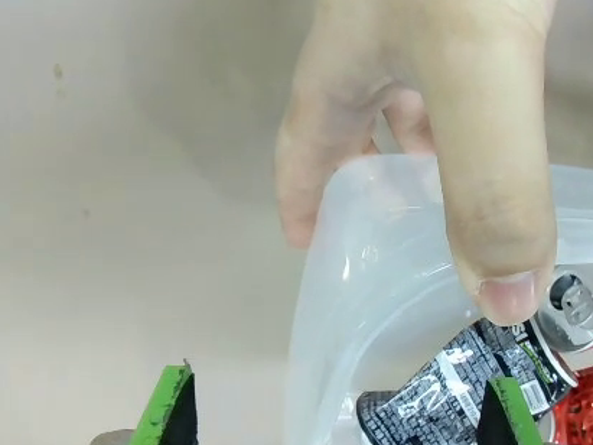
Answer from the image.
**Question:** Report the depth value at the spot at pixel <81, 435>. [millimetres] No need to be exact.
**Answer:** 397mm

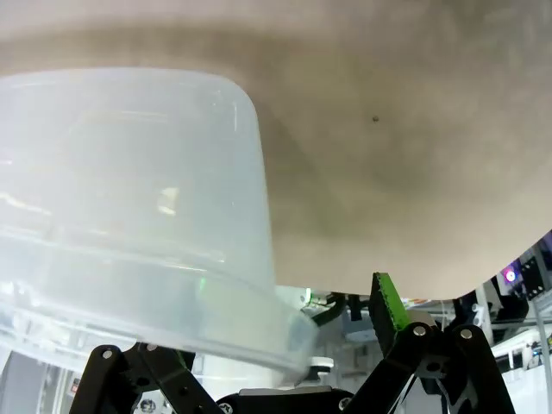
**Question:** Report the depth value at the spot at pixel <421, 20>. [millimetres] No need to be exact.
**Answer:** 87mm

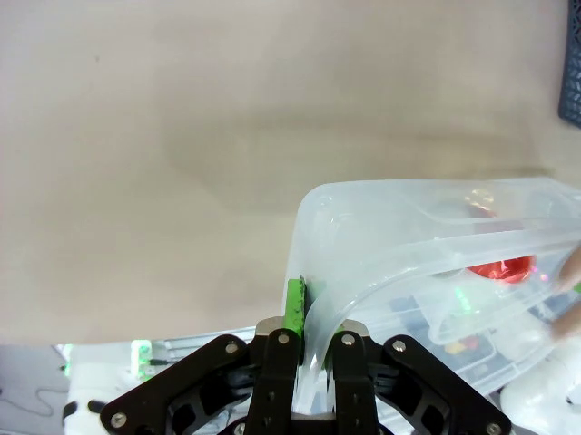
**Question:** Report the depth value at the spot at pixel <520, 31>. [millimetres] No need to be exact.
**Answer:** 289mm

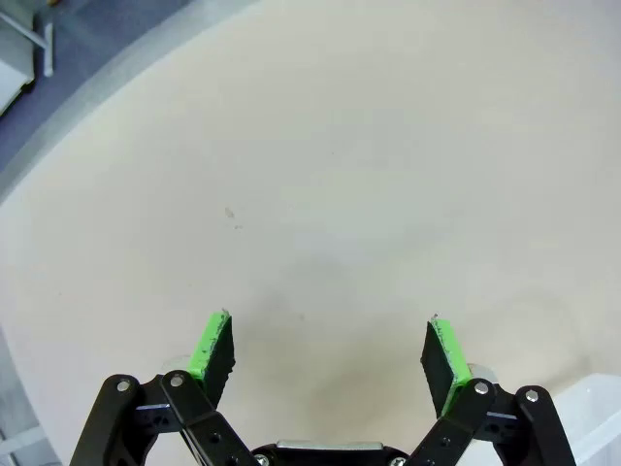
**Question:** Report the depth value at the spot at pixel <105, 342>. [millimetres] No need to be exact.
**Answer:** 263mm

